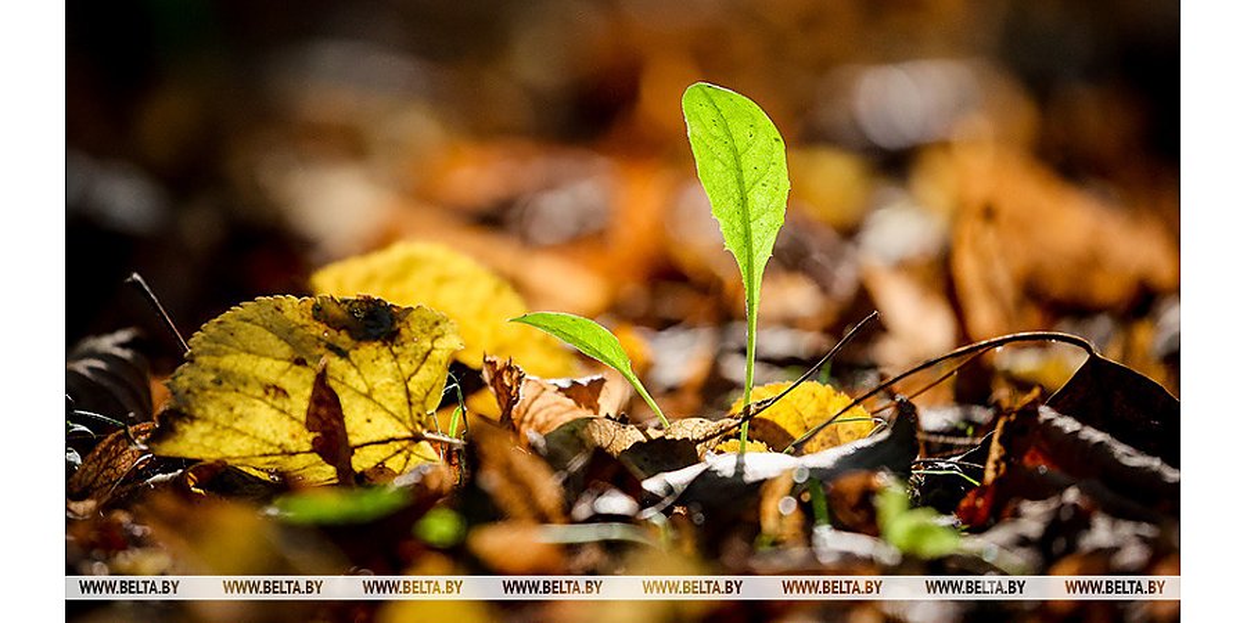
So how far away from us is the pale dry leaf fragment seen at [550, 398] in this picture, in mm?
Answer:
301 millimeters
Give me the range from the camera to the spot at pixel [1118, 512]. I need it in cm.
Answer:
27.4 centimeters
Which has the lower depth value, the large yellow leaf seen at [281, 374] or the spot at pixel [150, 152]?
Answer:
the large yellow leaf seen at [281, 374]
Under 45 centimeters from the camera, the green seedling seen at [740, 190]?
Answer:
yes
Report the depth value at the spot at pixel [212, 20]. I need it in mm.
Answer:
450 millimeters
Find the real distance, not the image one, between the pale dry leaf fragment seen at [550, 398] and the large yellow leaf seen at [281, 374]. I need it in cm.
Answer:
4.8 centimeters
